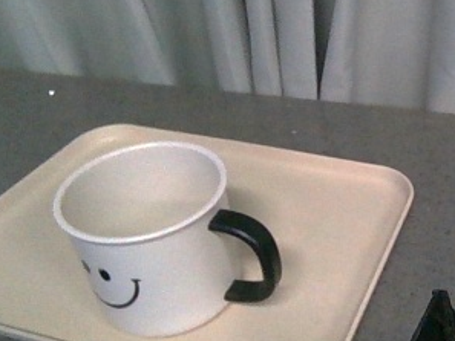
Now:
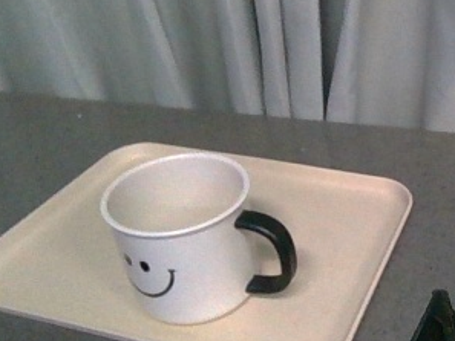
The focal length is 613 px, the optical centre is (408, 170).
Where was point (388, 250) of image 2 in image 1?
[386, 249]
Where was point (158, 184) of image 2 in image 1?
[122, 178]
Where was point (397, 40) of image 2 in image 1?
[398, 12]
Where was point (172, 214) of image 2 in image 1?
[141, 211]
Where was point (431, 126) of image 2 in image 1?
[435, 106]
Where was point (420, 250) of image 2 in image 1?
[422, 249]
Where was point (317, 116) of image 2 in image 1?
[310, 95]
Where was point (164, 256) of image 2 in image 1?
[126, 264]
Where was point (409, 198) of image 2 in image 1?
[410, 189]
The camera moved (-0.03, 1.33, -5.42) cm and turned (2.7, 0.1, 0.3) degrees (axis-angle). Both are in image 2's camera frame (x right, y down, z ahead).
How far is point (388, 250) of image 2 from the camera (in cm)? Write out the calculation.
In image 1: (386, 249)
Lens distortion: small
Without the rotation = (386, 249) rotated by (-2.7, -0.1, -0.3) degrees = (385, 279)
Parallax in y = 279 - 250 = 29 px
Pixels from centre = 279 - 170 = 109 px
Depth = (focal length * move down - pixels from centre * move ahead) / parallax = (613 * 1.33 - 109 * (-5.42)) / 29 = (815.29 - (-590.78)) / 29 = 1406.07 / 29 = 48.5 cm
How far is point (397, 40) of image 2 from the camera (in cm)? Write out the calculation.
In image 1: (398, 12)
Lens distortion: small
Without the rotation = (398, 12) rotated by (-2.7, -0.1, -0.3) degrees = (396, 43)
Parallax in y = 43 - 40 = 3 px, too small to triangulate
Depth ≈ 62.8 cm
